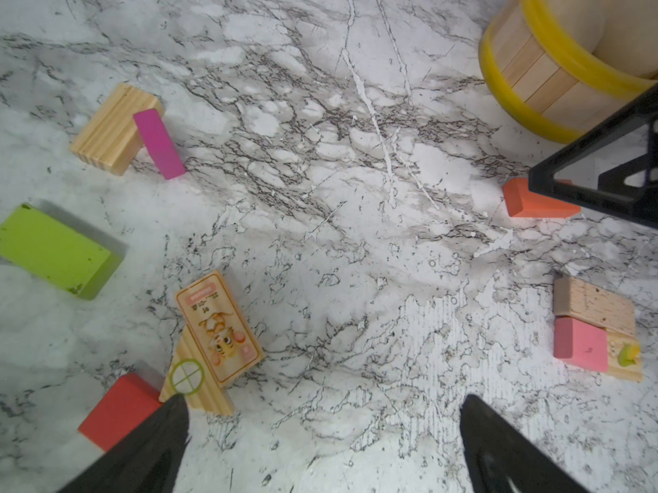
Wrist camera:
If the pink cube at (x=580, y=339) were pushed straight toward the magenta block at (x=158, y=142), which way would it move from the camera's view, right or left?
left
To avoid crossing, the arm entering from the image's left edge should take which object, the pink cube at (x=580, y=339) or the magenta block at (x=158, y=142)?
the magenta block
